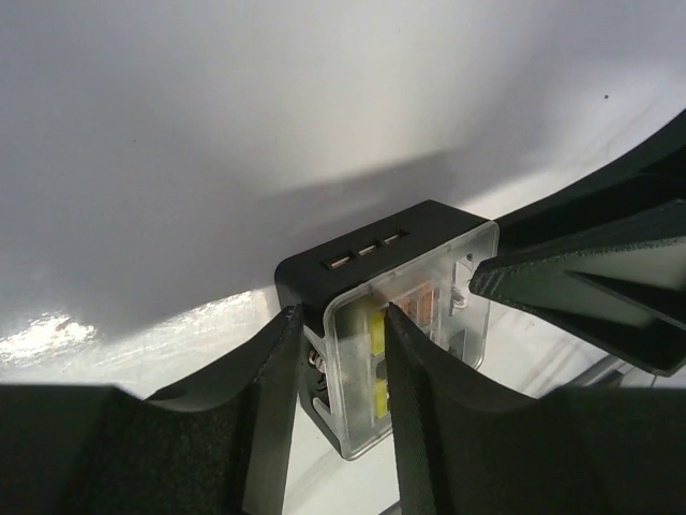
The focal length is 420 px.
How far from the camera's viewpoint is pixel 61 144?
0.10m

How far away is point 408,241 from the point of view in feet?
0.52

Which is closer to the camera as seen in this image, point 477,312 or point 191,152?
point 191,152

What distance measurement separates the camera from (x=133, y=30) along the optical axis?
104 millimetres

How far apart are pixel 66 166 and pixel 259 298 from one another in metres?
0.08

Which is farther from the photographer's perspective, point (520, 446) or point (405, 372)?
point (405, 372)

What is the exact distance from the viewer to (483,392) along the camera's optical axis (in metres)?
0.07

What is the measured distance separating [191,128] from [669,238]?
0.15 m

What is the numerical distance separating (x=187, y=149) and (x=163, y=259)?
1.38 inches

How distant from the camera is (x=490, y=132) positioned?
198 mm

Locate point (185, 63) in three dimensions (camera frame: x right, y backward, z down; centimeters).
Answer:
(-4.3, -11.4, -5.3)

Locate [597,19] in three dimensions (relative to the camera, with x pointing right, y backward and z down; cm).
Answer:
(13.0, -21.3, -12.3)

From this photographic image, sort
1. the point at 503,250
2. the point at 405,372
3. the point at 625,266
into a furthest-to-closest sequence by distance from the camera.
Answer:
the point at 503,250 → the point at 625,266 → the point at 405,372

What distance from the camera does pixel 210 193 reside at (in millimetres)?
132

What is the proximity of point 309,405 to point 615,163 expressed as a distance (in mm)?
158

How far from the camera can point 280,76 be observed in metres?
0.13

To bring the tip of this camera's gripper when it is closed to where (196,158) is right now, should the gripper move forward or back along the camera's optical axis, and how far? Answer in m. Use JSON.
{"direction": "back", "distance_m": 0.024}

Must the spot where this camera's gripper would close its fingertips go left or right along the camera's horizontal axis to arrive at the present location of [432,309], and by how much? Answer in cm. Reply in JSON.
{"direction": "right", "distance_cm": 4.2}

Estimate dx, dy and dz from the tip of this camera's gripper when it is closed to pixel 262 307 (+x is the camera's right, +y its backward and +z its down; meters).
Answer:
(-0.025, -0.012, 0.000)

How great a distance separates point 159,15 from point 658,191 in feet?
0.57

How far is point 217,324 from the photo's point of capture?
153mm

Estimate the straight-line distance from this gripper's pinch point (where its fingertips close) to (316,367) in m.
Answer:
0.03

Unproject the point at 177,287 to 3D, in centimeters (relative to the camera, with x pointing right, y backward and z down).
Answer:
(-5.5, -13.8, 0.9)

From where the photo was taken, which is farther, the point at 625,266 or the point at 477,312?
the point at 477,312

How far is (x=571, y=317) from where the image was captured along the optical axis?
0.16 metres

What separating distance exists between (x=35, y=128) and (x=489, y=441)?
0.12 m

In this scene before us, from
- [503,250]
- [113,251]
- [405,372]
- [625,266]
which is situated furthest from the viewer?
[503,250]
